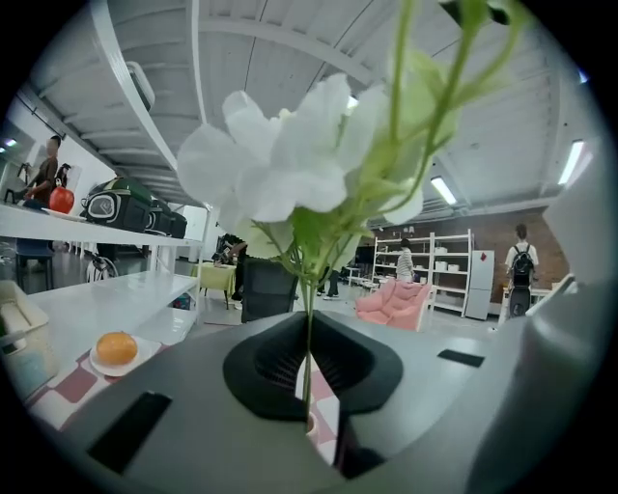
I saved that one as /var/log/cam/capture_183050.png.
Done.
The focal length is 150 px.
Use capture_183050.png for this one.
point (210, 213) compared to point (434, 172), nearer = Point (210, 213).
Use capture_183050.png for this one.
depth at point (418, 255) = 3.53 meters.
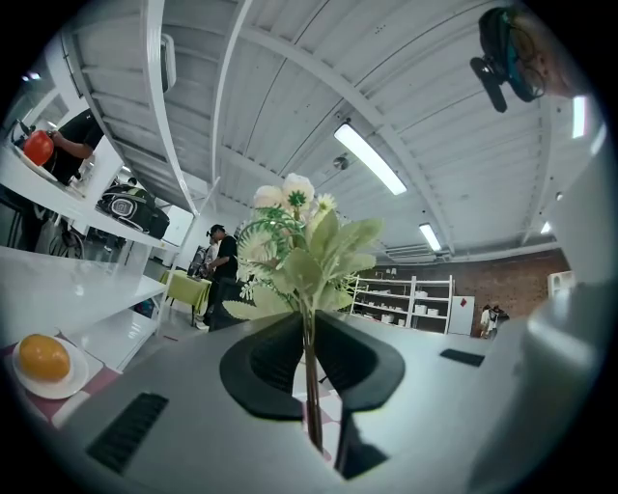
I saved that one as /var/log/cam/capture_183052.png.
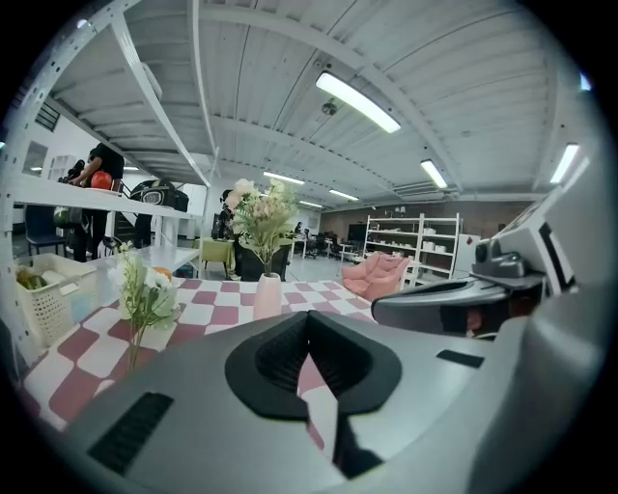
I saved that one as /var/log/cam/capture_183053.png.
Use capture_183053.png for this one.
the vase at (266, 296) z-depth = 0.27 meters.
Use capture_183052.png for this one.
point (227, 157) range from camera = 2.22 meters.
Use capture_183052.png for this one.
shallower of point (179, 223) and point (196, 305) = Point (196, 305).
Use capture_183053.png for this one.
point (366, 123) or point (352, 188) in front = Point (366, 123).
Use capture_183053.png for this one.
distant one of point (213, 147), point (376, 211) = Point (376, 211).
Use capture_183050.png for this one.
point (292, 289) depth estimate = 1.26 meters.
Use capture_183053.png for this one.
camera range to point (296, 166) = 3.87 meters.
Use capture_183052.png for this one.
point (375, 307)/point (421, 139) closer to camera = Point (421, 139).
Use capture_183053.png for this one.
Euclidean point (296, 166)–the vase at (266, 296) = 4.25 meters.
